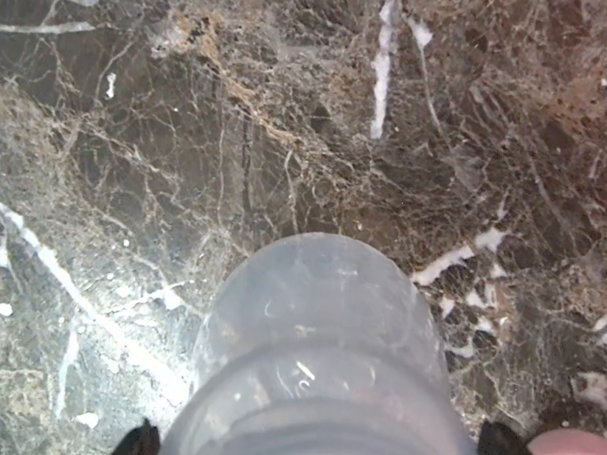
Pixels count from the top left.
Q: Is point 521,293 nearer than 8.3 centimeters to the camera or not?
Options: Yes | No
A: No
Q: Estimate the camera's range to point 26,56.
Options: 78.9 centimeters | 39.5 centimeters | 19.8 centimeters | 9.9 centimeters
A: 19.8 centimeters
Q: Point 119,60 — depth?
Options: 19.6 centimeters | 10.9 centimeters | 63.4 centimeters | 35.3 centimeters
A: 19.6 centimeters
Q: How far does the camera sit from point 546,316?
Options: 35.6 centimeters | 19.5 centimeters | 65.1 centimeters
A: 19.5 centimeters
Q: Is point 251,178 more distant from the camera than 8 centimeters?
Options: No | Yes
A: Yes
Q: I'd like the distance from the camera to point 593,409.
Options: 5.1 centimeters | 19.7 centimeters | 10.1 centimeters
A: 19.7 centimeters
